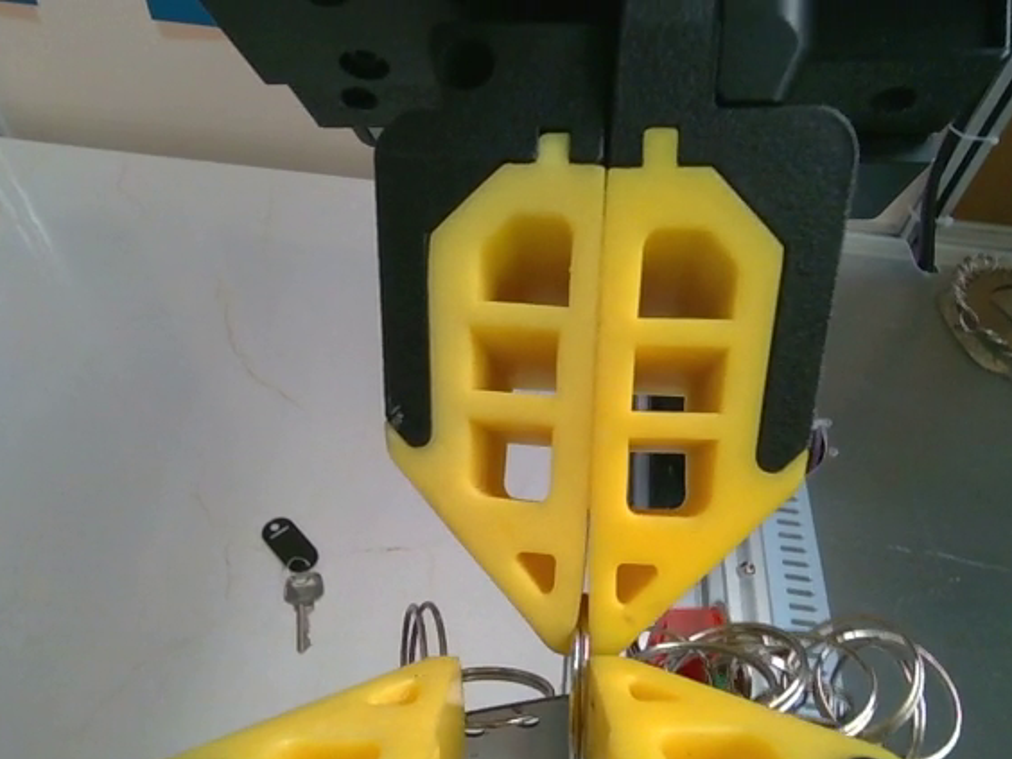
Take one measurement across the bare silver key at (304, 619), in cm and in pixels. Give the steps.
True span ≈ 5.1 cm
Opposite edges: (304, 573), (304, 652)
Span in the image = 652 - 573 = 79 px
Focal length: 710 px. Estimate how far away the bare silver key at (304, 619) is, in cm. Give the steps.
Distance = focal length × true span / span in the image = 710 × 5.1 / 79 = 45.8 cm
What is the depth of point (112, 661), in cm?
41.8
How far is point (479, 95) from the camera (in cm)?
7.8
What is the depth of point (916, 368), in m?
0.617
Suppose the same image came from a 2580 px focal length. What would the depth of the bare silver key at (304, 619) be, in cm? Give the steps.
Distance = focal length × true span / span in the image = 2580 × 5.1 / 79 = 166.6 cm
